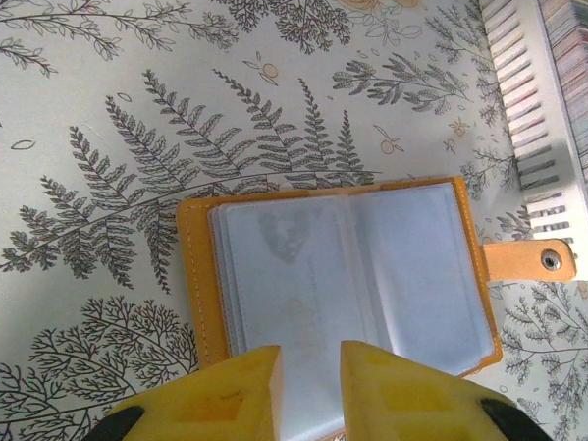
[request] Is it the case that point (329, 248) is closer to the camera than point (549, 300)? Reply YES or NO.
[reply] YES.
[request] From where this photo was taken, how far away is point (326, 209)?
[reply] Maybe 16.5 cm.
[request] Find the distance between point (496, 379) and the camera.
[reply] Estimated at 20.6 cm.
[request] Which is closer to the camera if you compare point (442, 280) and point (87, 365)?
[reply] Point (87, 365).
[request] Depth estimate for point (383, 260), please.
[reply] Roughly 17.6 cm from the viewpoint.
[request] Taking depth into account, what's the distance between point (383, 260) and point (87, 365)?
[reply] It comes to 12.4 cm.
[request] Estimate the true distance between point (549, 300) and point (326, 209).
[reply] I get 17.9 cm.
